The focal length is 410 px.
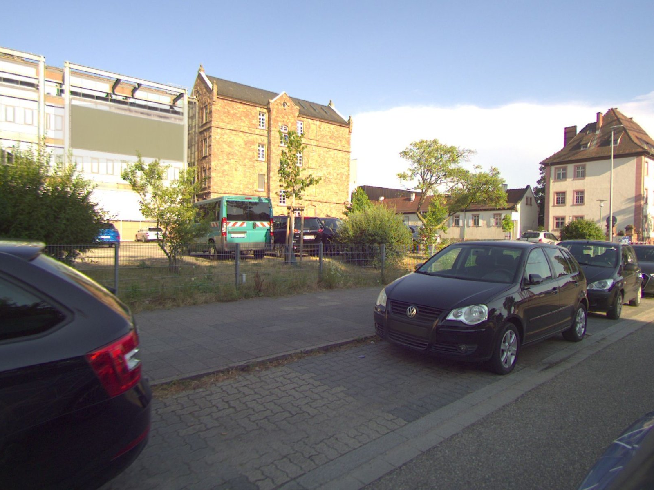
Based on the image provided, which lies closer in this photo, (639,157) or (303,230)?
(303,230)

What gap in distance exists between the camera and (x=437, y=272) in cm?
549

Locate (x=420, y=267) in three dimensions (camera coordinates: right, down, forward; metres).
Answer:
(1.36, 0.32, 6.05)

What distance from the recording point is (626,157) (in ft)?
172

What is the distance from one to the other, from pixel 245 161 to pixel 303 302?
44.8 m

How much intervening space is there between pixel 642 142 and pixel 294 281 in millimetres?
58289

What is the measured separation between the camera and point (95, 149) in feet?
130

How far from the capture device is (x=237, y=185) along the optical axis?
49973mm

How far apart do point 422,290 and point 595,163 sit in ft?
201

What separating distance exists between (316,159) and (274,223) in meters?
44.3

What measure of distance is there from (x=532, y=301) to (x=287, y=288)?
18.6 ft

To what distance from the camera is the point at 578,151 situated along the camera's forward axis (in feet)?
186

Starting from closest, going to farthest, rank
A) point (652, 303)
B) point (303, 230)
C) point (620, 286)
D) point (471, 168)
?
1. point (620, 286)
2. point (652, 303)
3. point (303, 230)
4. point (471, 168)

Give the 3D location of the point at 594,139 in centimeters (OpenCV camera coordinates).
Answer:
(3563, -1355, 5666)

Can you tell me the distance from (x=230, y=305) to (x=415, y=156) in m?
11.0

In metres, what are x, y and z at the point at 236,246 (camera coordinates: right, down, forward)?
(-1.99, 0.03, 8.79)

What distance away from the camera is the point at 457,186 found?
1820 centimetres

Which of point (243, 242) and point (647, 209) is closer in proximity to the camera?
point (243, 242)

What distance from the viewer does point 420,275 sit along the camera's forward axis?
213 inches

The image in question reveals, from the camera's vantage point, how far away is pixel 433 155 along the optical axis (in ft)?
51.3

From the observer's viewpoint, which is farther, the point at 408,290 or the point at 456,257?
the point at 456,257

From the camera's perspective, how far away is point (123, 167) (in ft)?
31.4

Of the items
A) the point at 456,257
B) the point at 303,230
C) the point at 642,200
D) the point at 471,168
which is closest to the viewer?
the point at 456,257
